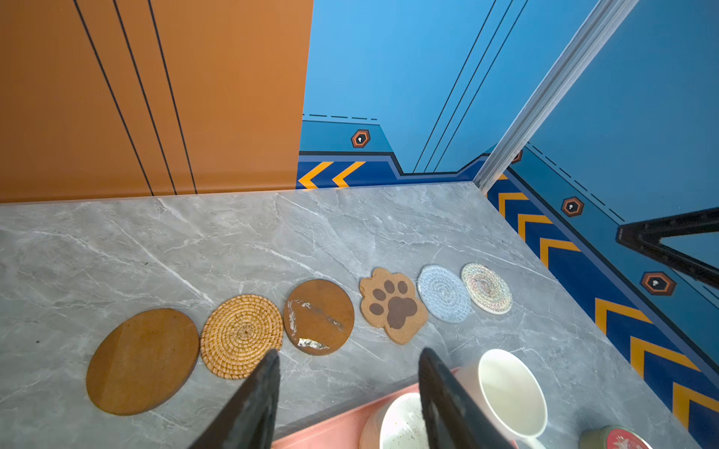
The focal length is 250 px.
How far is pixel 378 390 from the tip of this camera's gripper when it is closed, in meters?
0.311

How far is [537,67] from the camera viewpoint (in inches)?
22.96

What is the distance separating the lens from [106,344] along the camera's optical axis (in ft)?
0.989

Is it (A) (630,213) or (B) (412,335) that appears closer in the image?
(B) (412,335)

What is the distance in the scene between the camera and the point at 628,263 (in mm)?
525

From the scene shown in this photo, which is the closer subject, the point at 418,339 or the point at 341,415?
the point at 341,415

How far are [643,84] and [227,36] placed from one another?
75.4 cm

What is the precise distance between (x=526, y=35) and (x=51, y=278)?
0.893 metres

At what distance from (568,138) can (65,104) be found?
95.5 cm

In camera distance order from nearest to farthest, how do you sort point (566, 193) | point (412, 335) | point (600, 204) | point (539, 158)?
1. point (412, 335)
2. point (600, 204)
3. point (566, 193)
4. point (539, 158)

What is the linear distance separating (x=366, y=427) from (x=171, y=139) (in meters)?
0.499

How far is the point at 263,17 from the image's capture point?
14.02 inches

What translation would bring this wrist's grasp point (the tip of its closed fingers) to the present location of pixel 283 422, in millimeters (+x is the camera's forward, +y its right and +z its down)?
(210, -80, 178)

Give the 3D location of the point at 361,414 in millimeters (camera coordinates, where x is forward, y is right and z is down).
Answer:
(324, 14, 234)

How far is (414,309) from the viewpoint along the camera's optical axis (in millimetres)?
436

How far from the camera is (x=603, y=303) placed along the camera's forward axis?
0.567 m

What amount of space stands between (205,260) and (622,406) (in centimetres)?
73.0

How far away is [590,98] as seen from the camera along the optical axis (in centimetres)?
56.0

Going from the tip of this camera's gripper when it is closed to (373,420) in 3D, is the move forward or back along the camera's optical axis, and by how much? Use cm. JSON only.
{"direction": "forward", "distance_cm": 18.3}

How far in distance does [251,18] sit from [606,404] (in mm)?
793

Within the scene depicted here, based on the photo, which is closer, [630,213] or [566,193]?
[630,213]

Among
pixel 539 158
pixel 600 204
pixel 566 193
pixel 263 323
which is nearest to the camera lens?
pixel 263 323

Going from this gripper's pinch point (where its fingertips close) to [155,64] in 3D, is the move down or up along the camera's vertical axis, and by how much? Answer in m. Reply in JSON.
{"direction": "up", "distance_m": 0.255}

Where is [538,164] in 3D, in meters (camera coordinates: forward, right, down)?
(0.668, 0.498, -0.139)

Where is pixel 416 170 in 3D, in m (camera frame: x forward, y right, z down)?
(0.694, 0.182, -0.127)

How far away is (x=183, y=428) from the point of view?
0.280 m

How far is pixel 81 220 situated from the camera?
0.402m
